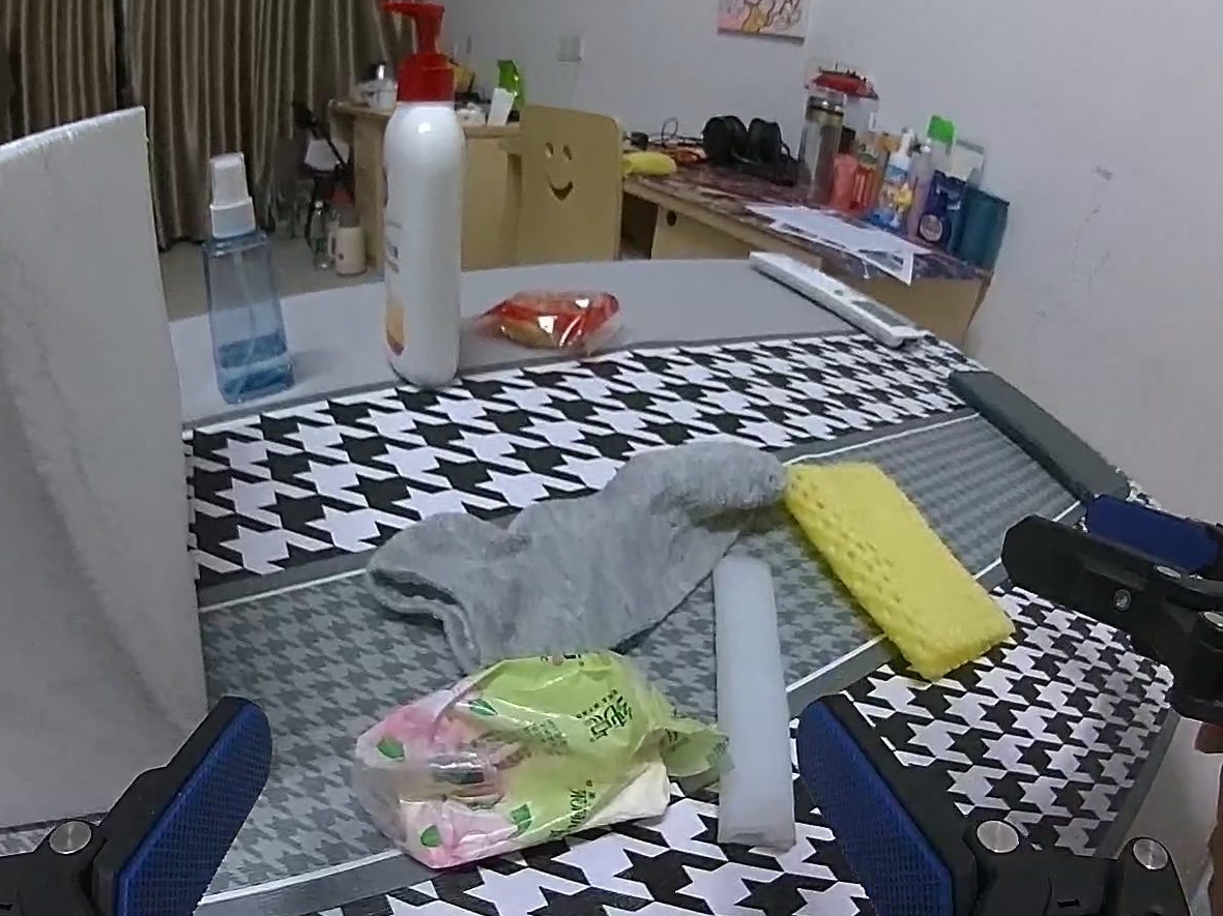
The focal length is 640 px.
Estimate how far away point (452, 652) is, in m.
0.20
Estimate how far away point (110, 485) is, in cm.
11.4
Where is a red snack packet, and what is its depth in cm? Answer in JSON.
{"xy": [554, 318], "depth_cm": 36.4}
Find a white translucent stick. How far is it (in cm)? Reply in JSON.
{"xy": [751, 696], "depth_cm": 18.0}
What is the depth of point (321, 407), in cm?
30.9
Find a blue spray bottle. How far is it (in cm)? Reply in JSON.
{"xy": [243, 292], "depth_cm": 28.1}
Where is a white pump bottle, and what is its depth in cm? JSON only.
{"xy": [425, 209], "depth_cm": 26.8}
